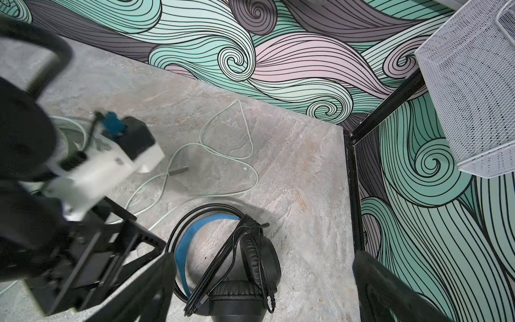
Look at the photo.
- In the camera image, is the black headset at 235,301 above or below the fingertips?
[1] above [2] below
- 2
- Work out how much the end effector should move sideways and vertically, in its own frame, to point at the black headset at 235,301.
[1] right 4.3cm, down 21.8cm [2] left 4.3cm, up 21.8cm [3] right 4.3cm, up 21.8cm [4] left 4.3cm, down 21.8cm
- 4
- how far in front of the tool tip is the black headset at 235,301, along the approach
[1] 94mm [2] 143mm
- 1
